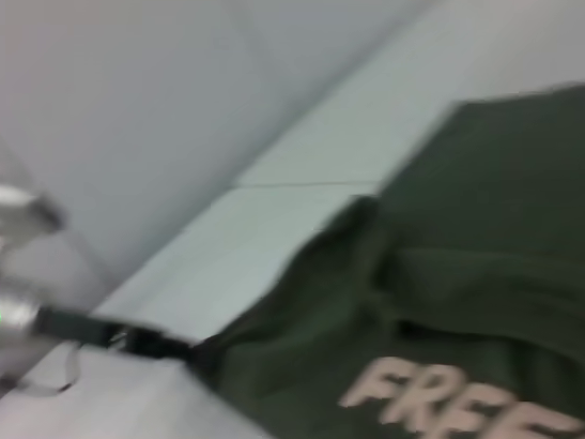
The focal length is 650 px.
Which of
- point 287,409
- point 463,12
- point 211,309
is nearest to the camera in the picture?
point 287,409

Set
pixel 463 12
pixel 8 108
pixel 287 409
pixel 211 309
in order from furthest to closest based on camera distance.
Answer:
pixel 463 12 > pixel 8 108 > pixel 211 309 > pixel 287 409

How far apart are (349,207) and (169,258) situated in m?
0.316

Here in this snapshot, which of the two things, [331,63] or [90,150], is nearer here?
[90,150]

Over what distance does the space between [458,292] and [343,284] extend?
0.122 metres

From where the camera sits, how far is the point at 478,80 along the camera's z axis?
773 mm

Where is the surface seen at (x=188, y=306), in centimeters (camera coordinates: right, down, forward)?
(-11.4, 9.6, 71.1)

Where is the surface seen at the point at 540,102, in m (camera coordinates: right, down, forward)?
(0.241, -0.114, 0.637)

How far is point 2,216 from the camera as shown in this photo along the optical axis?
1.828 feet

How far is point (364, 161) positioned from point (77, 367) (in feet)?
1.337

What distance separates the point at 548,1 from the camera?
0.867m

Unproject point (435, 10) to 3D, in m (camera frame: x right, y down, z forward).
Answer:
(0.252, -0.369, 1.149)

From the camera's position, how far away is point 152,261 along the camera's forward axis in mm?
895

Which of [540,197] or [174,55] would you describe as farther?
[174,55]

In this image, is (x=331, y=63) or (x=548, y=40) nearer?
(x=548, y=40)

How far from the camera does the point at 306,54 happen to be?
1.079m

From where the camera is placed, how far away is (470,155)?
0.627m

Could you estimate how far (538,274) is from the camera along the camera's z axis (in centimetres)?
43.4

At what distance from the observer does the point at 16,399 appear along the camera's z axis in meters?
0.773

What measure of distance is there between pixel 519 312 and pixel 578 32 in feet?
1.456

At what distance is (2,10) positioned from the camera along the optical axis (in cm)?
81.7

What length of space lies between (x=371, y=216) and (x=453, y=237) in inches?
4.67

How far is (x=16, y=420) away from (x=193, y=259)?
26.6 cm
